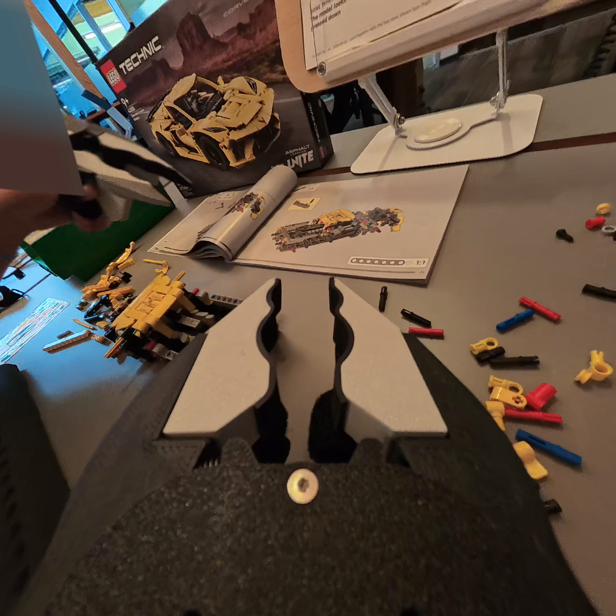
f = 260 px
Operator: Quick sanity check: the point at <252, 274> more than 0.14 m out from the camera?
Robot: yes
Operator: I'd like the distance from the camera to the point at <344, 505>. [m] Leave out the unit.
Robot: 0.047
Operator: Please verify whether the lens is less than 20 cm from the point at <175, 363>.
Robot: yes
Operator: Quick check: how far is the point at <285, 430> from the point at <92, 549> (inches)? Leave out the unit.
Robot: 6.0
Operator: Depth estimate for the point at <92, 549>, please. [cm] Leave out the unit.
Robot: 4.2
